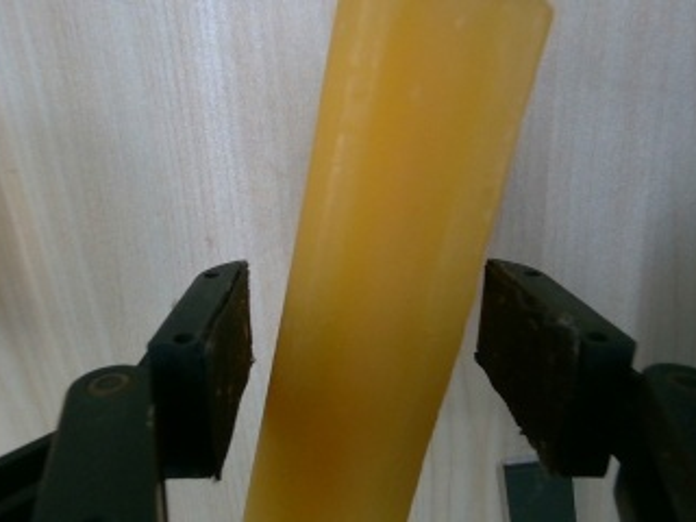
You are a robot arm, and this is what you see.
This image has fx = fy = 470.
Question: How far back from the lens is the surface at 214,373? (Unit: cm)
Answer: around 7.3 cm

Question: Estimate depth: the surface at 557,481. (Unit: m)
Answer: around 0.155 m

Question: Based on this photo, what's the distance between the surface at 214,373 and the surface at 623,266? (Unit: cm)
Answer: around 12.2 cm

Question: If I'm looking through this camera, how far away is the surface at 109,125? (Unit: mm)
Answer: around 140 mm

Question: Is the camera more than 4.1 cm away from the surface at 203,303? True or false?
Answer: true

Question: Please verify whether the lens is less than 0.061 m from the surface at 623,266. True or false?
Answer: false

